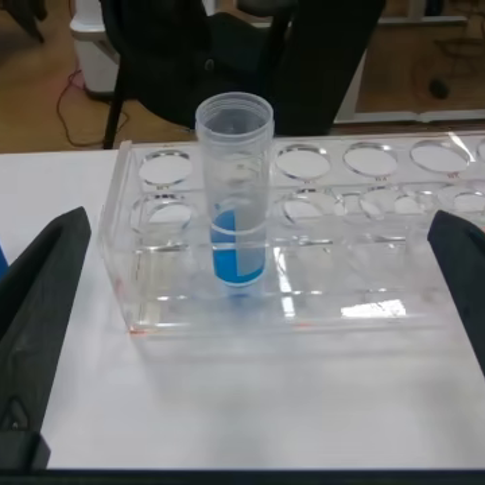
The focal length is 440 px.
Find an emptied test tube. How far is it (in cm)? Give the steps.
Pixel: (235, 123)
Endpoints: (205, 189), (267, 189)
Apparent size = 267 - 205 = 62 px
Actual size ~ 2.6 cm
Depth = focal length * actual size / apparent size = 440 * 2.6 / 62 = 18.5 cm
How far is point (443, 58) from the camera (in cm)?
200.8
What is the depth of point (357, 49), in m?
0.84
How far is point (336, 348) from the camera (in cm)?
23.0
